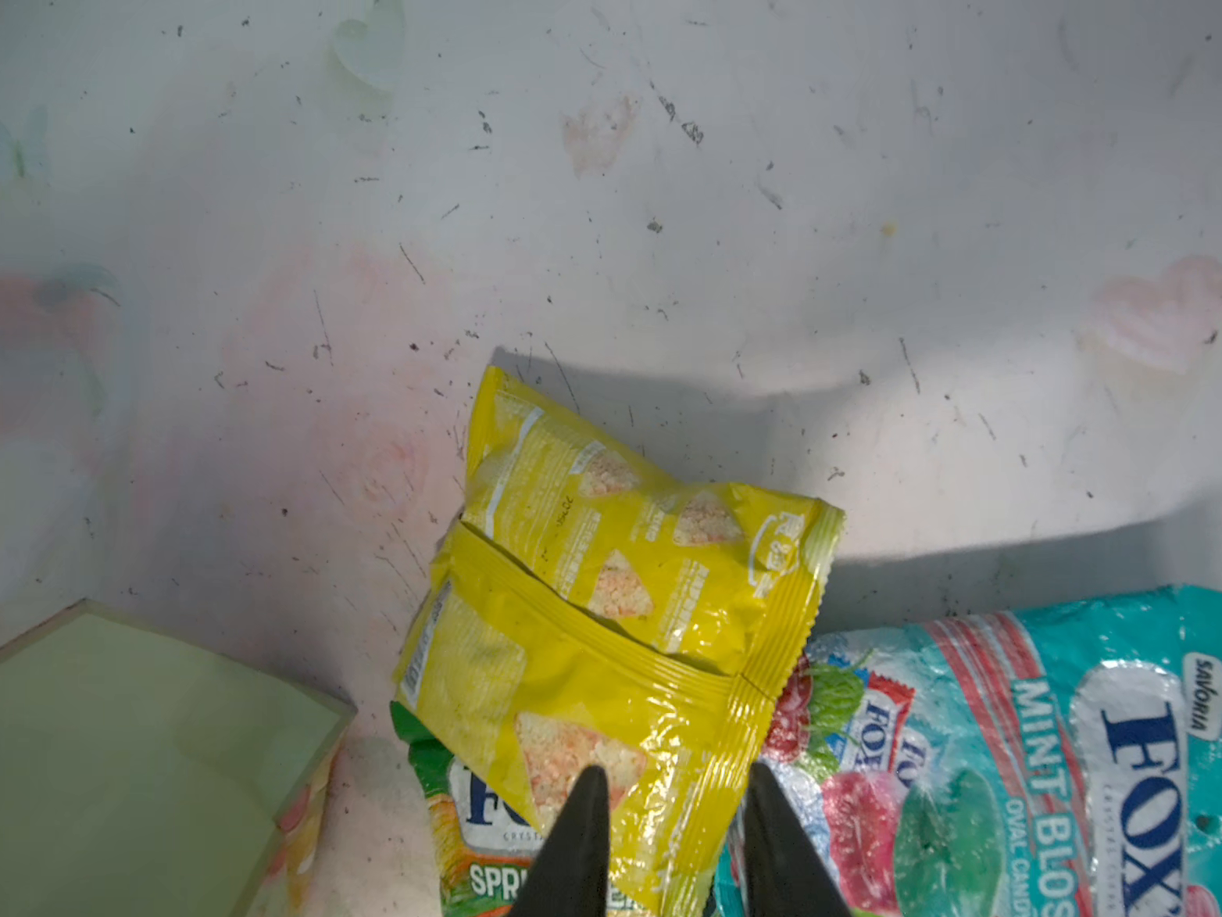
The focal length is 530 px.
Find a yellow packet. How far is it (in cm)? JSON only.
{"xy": [542, 695], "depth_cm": 16.9}
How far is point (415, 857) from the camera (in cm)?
23.5
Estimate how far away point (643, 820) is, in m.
0.160
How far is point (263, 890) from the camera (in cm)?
16.6
